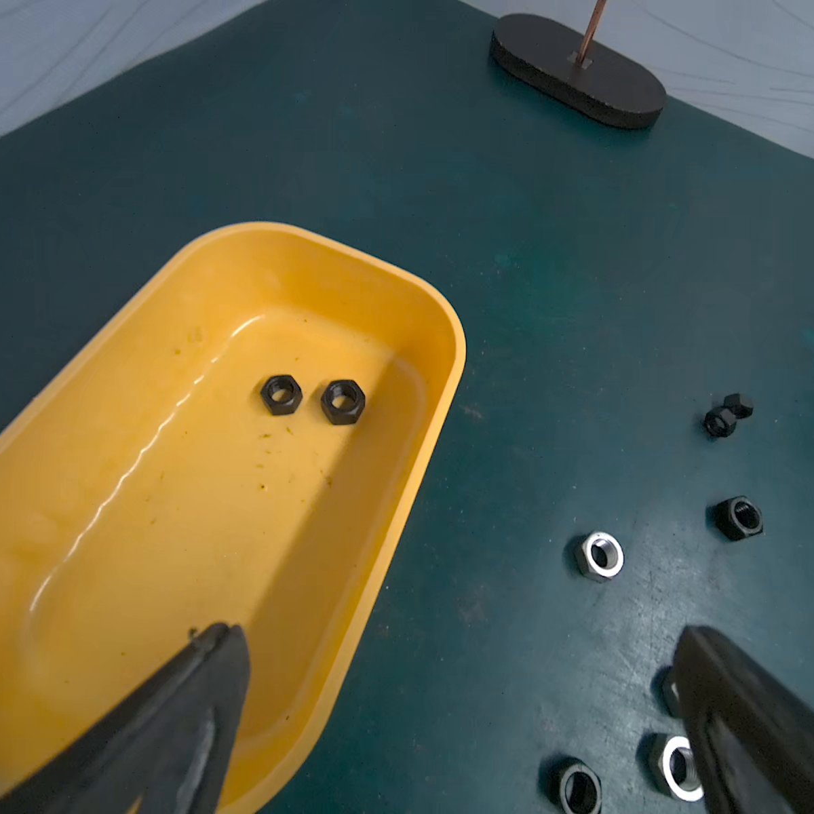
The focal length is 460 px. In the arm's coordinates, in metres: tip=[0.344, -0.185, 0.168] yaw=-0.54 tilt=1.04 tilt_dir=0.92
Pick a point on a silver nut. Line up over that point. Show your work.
Silver nut: at (674, 770)
Where the gripper would land: (407, 680)
Offset right in the picture ≈ 0.133 m
Offset up in the picture ≈ -0.036 m
Picture right, in the arm's axes = (cos(yaw), sin(yaw)) = (cos(-0.54), sin(-0.54)) = (0.858, -0.514)
Picture up, in the arm's axes = (-sin(yaw), cos(yaw)) = (0.514, 0.858)
Move = offset right × picture right + offset up × picture up = 0.133 × (0.858, -0.514) + (-0.036) × (0.514, 0.858) = (0.096, -0.099) m
New position = tip + move = (0.344, -0.185) + (0.096, -0.099) = (0.440, -0.284) m
Distance to move = √(0.096² + (-0.099)²) = 0.138 m
Lined up before moving (within 0.02 m)? 0.138 ≥ 0.02, so no
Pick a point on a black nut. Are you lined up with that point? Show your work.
Black nut: at (344, 397)
Where the gripper would land: (407, 680)
Offset right in the picture ≈ -0.048 m
Offset up in the picture ≈ 0.145 m
Picture right, in the arm's axes = (cos(yaw), sin(yaw)) = (cos(-0.54), sin(-0.54)) = (0.858, -0.514)
Picture up, in the arm's axes = (-sin(yaw), cos(yaw)) = (0.514, 0.858)
Move = offset right × picture right + offset up × picture up = -0.048 × (0.858, -0.514) + 0.145 × (0.514, 0.858) = (0.033, 0.149) m
New position = tip + move = (0.344, -0.185) + (0.033, 0.149) = (0.377, -0.036) m
Distance to move = √(0.033² + 0.149²) = 0.153 m
Lined up (within 0.02 m)? 0.153 ≥ 0.02, so no
